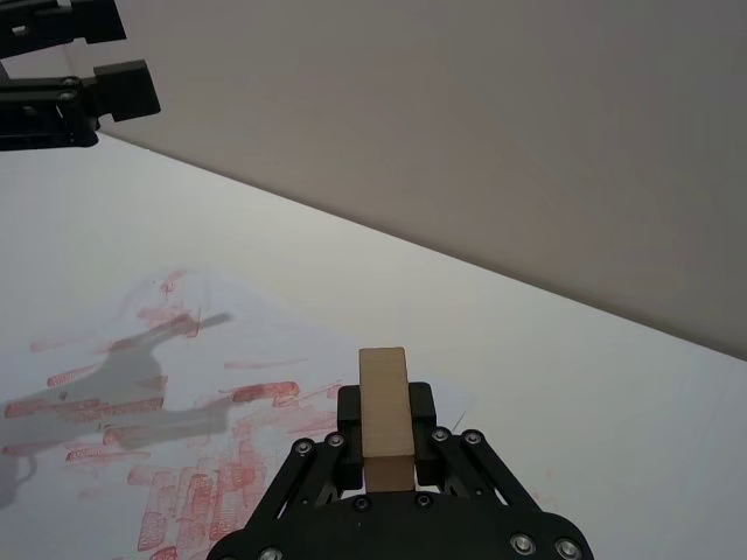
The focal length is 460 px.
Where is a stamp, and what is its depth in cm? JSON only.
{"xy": [383, 403], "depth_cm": 15.3}
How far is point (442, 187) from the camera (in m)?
0.417
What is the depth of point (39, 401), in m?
0.280
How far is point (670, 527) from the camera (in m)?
0.229
